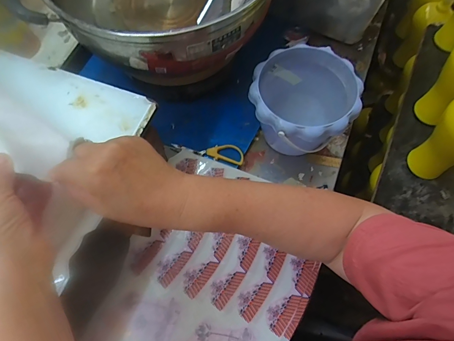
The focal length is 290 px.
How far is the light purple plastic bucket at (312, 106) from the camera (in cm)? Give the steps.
Edge pixels: (248, 91), (362, 91)
Real size ≈ 18.3 cm
Size in the image = 362 - 248 = 114 px
Distance = focal length · real size / size in the image = 290 · 18.3 / 114 = 46.6 cm
